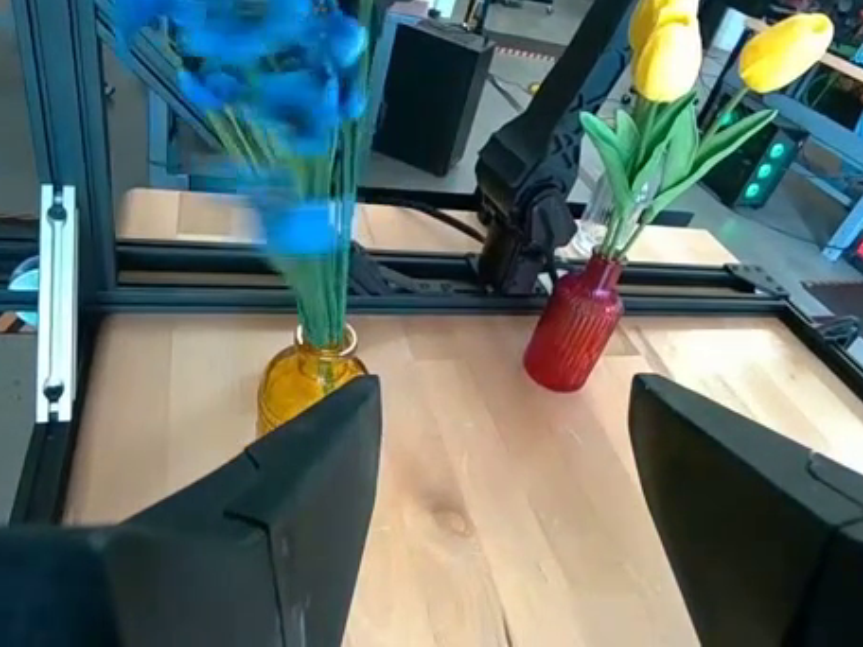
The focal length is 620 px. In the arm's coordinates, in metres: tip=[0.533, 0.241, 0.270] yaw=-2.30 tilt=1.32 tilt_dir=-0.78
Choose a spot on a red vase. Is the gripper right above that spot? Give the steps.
Red vase: pixel (572, 326)
Spot straight below the gripper: below the picture
Error right in the picture ≈ 0.133 m
Error up in the picture ≈ 0.319 m
Picture right, in the arm's axes = (cos(yaw), sin(yaw)) = (cos(-2.30), sin(-2.30)) = (-0.666, -0.746)
Picture up, in the arm's axes = (-sin(yaw), cos(yaw)) = (0.746, -0.666)
Move = error right × picture right + error up × picture up = 0.133 × (-0.666, -0.746) + 0.319 × (0.746, -0.666) = (0.149, -0.312) m
Goal = tip + move = (0.533, 0.241) + (0.149, -0.312) = (0.682, -0.071) m
Distance to move = √(0.149² + (-0.312)²) = 0.346 m
Lined up (within 0.02 m)? 0.346 ≥ 0.02, so no
